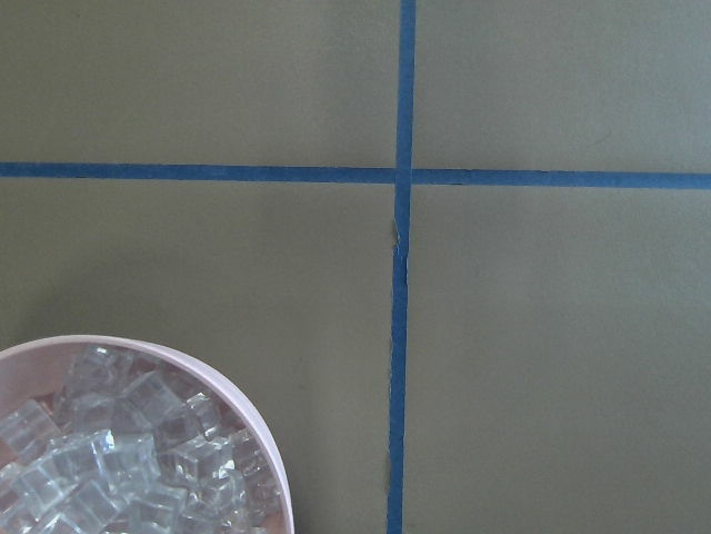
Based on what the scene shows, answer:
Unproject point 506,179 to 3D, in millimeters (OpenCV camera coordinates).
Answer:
(97, -55, 333)

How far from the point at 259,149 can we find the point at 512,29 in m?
0.182

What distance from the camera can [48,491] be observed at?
27.4cm

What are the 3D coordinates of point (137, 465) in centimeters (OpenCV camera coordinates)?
(-11.8, 10.8, 27.6)

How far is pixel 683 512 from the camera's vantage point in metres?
0.330

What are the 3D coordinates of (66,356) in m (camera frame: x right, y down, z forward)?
(-0.154, 0.048, 0.272)

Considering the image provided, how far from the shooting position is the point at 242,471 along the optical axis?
11.02 inches

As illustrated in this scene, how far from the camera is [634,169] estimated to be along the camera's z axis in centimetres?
33.1

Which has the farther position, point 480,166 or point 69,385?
point 480,166

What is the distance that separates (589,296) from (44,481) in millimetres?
337

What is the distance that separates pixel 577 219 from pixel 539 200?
27 mm

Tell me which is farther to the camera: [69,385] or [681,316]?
[681,316]

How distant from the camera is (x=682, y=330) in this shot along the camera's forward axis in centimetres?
33.0

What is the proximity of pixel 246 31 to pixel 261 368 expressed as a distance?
0.222m

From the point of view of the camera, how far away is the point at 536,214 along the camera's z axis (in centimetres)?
33.3

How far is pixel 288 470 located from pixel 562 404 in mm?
184

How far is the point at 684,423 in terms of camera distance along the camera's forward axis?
13.01 inches

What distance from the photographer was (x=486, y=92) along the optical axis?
33.4cm

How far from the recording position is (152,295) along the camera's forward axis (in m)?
0.339

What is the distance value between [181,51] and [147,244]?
0.424 ft
